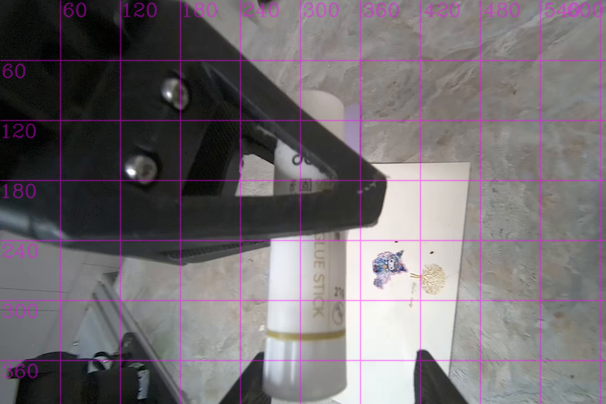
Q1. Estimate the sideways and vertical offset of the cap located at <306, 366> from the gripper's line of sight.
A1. left: 0.008 metres and up: 0.017 metres

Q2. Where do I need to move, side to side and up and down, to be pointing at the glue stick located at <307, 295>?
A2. left: 0.008 metres and up: 0.032 metres

